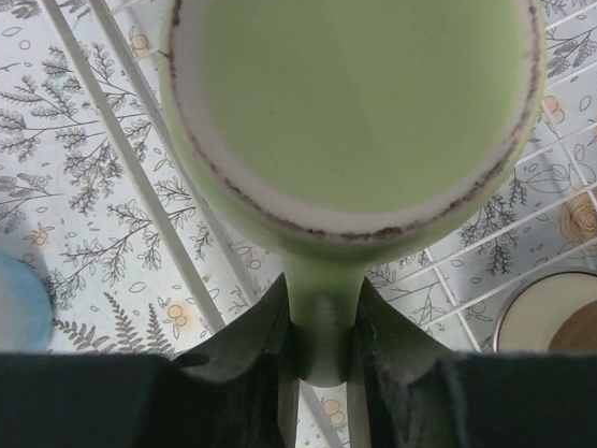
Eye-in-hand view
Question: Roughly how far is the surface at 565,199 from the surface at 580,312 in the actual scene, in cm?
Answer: Close to 11.1 centimetres.

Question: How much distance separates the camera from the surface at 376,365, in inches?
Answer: About 2.8 inches from the camera.

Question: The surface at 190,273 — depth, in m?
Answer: Roughly 0.279 metres.

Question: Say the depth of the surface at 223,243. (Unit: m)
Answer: The surface at 223,243 sits about 0.278 metres away.

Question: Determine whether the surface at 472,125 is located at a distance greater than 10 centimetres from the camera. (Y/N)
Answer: N

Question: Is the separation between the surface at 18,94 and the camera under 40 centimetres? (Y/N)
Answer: Y

